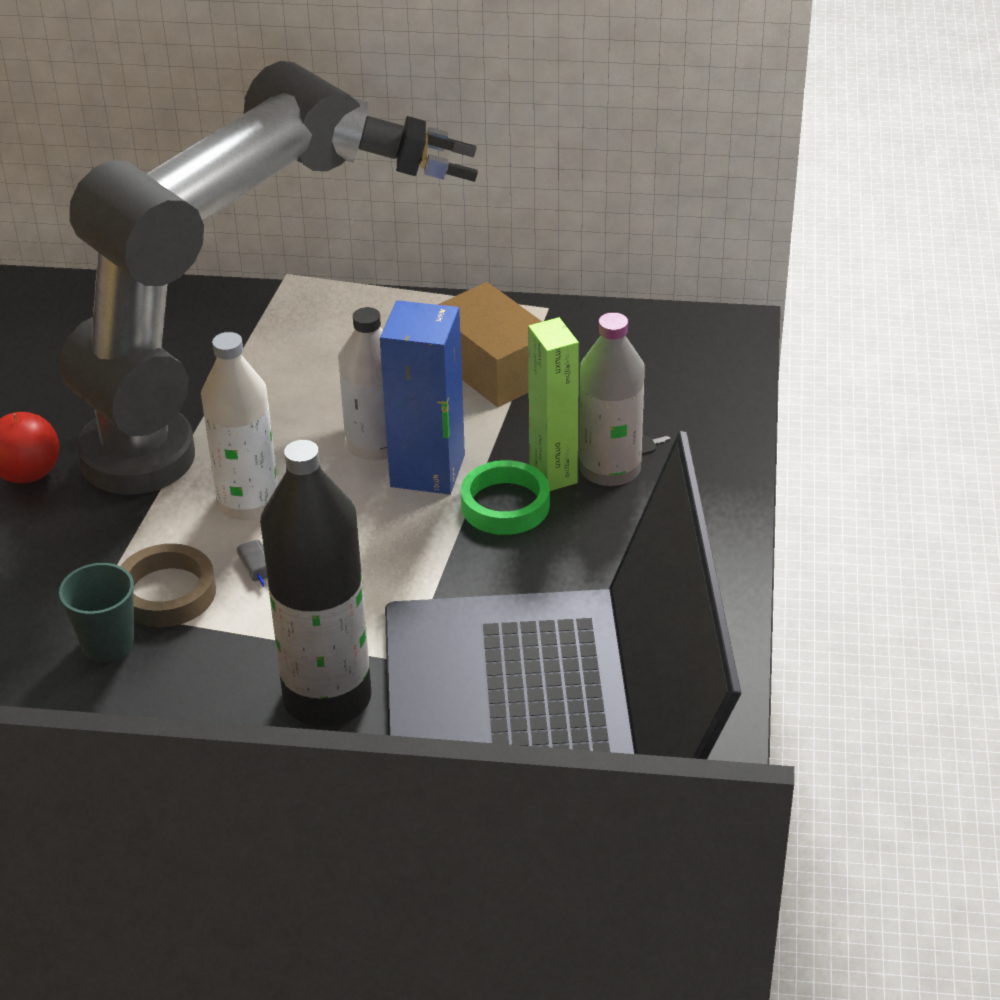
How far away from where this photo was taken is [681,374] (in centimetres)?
238.2

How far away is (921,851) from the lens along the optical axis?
270.9 centimetres

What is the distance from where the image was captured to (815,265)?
376.3cm

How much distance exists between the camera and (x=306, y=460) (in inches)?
70.26

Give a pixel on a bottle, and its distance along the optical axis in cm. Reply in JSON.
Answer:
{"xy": [611, 406], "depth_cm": 215.9}

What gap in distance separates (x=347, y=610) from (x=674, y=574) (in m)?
0.31

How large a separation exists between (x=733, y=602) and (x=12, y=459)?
31.32 inches

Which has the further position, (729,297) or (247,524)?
(729,297)

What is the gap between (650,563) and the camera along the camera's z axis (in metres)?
1.97

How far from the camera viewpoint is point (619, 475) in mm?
2223

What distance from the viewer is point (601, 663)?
2006 millimetres

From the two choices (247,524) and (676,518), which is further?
(247,524)

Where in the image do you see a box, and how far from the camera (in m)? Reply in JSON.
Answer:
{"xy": [553, 402], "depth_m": 2.147}

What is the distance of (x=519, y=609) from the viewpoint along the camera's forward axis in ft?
6.78

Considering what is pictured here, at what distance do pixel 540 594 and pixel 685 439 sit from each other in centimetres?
24.7

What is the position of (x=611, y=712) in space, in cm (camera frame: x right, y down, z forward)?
(10.8, 20.6, 195.6)

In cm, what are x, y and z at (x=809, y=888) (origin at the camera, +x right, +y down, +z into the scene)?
(40.8, 51.2, 266.5)

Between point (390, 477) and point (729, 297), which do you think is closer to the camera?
point (390, 477)

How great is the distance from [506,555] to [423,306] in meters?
0.28
